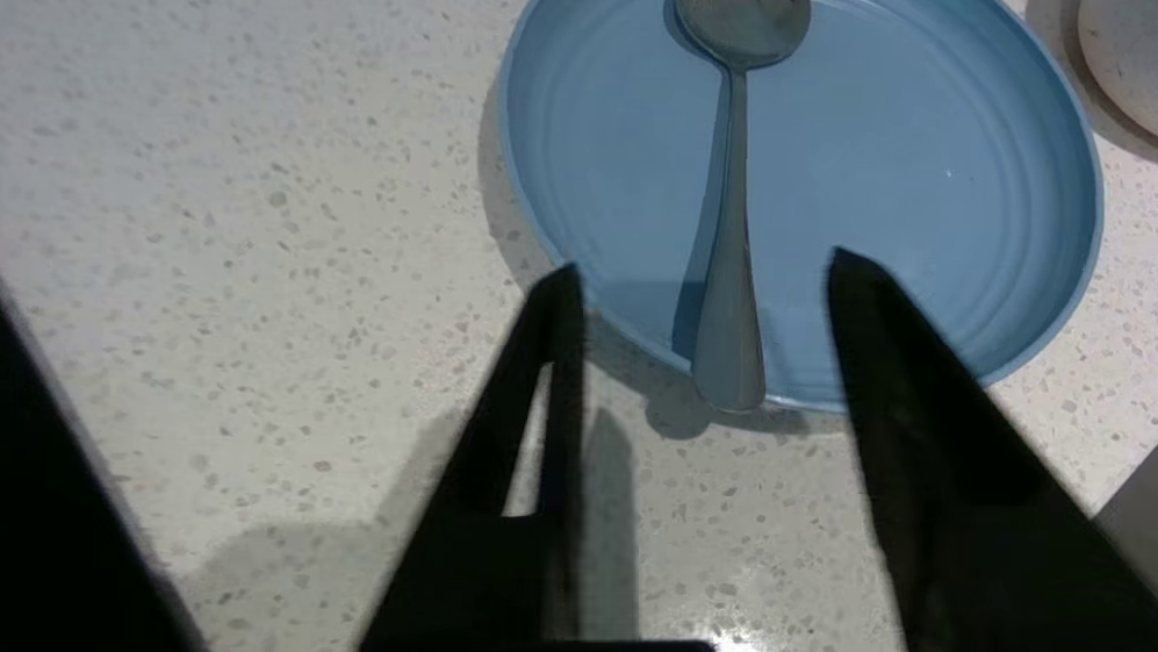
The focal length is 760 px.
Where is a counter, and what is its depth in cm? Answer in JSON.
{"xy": [244, 188], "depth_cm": 24.1}
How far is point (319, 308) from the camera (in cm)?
22.7
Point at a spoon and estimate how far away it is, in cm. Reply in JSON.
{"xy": [734, 165], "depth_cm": 25.6}
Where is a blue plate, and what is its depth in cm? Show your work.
Location: (941, 188)
Endpoints: (508, 45), (1094, 268)
Size in pixels = √((1094 - 508)² + (268 - 45)²) = 627 px
True size ≈ 19.7 cm
Distance = focal length · true size / size in pixels = 760 · 19.7 / 627 = 23.9 cm
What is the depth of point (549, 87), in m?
0.26
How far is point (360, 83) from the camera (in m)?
0.26
